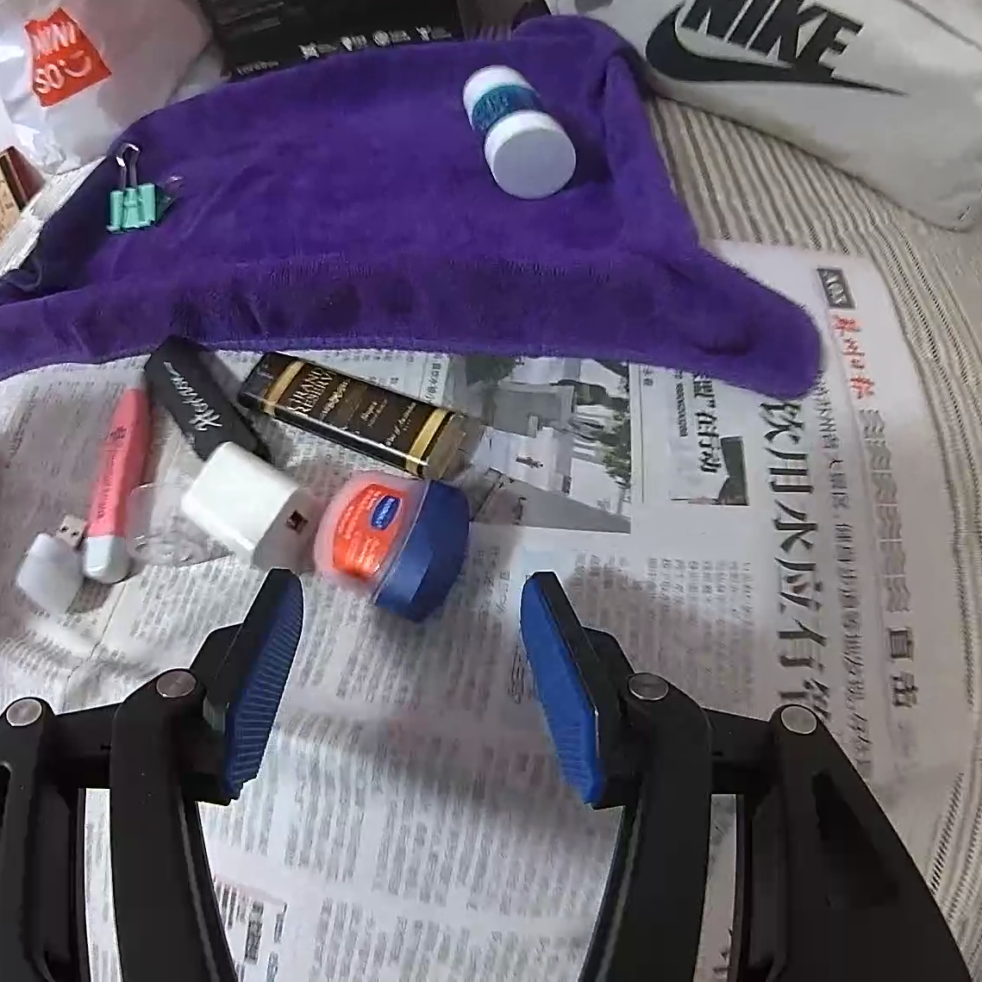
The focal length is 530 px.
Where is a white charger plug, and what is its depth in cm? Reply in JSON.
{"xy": [247, 510], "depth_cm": 13.5}
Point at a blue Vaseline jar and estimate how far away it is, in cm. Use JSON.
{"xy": [403, 539], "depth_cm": 12.8}
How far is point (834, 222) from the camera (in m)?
0.174
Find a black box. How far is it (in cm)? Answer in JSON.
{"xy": [209, 409], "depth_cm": 17.6}
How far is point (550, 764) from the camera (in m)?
0.107
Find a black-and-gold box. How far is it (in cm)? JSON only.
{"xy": [355, 414], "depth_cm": 16.3}
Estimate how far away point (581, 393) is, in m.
0.160
